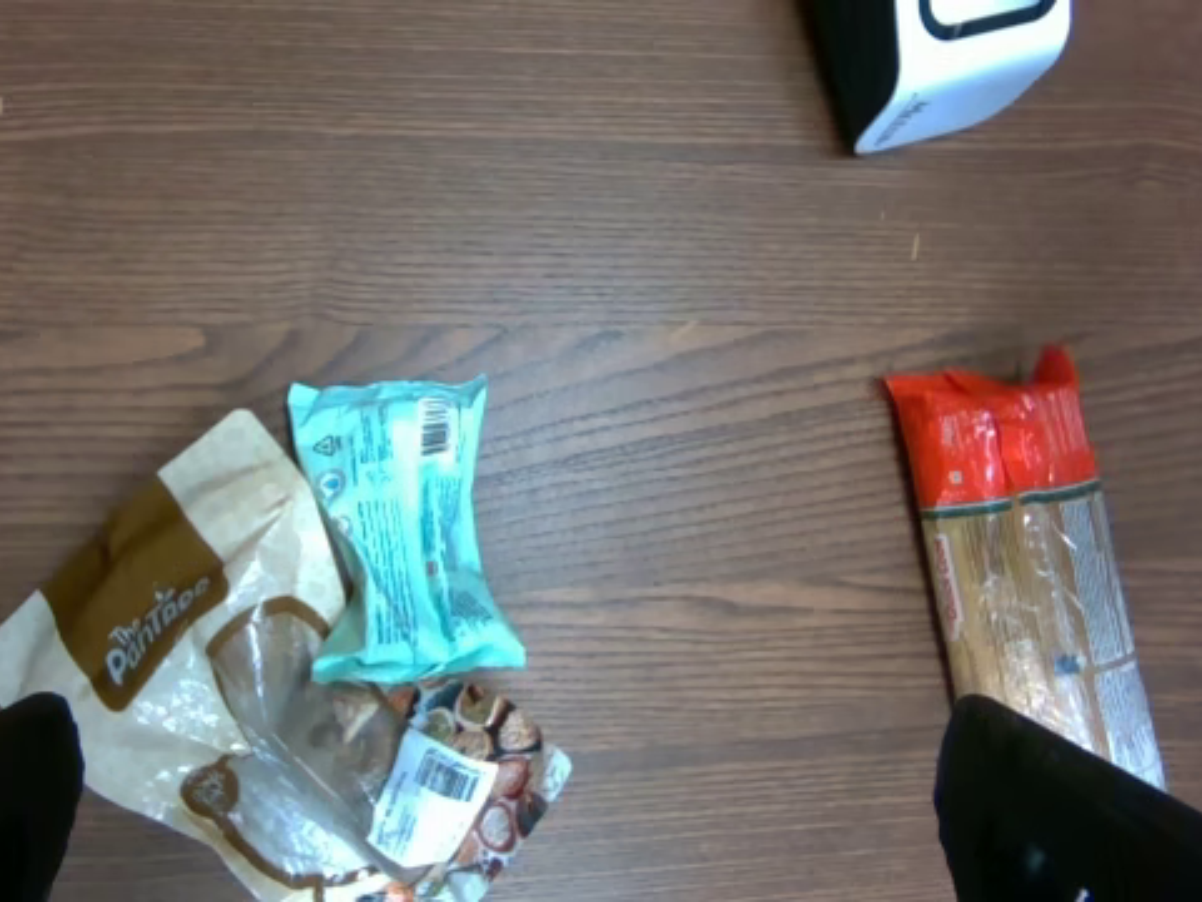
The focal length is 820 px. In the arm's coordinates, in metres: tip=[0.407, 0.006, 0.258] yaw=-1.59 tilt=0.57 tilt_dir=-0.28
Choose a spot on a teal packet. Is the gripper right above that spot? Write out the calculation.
Teal packet: pixel (389, 434)
Going straight down, the gripper lands at: (401, 594)
Gap right in the image ≈ -0.005 m
Gap up in the image ≈ 0.064 m
Image right, in the arm's axes = (cos(yaw), sin(yaw)) = (cos(-1.59), sin(-1.59)) = (-0.019, -1.000)
Image up, in the arm's axes = (-sin(yaw), cos(yaw)) = (1.000, -0.019)
Move = gap right × image right + gap up × image up = -0.005 × (-0.019, -1.000) + 0.064 × (1.000, -0.019) = (0.064, 0.004) m
New position = tip + move = (0.407, 0.006) + (0.064, 0.004) = (0.471, 0.010) m
Distance to move = √(0.064² + 0.004²) = 0.064 m
Lined up (within 0.02 m)? 0.064 ≥ 0.02, so no
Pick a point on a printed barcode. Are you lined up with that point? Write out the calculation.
Printed barcode: pixel (446, 777)
Going straight down, the gripper lands at: (401, 594)
Gap right in the image ≈ 0.018 m
Gap up in the image ≈ -0.070 m
Image right, in the arm's axes = (cos(yaw), sin(yaw)) = (cos(-1.59), sin(-1.59)) = (-0.019, -1.000)
Image up, in the arm's axes = (-sin(yaw), cos(yaw)) = (1.000, -0.019)
Move = gap right × image right + gap up × image up = 0.018 × (-0.019, -1.000) + (-0.070) × (1.000, -0.019) = (-0.070, -0.017) m
New position = tip + move = (0.407, 0.006) + (-0.070, -0.017) = (0.337, -0.011) m
Distance to move = √((-0.070)² + (-0.017)²) = 0.072 m
Lined up (within 0.02 m)? 0.072 ≥ 0.02, so no
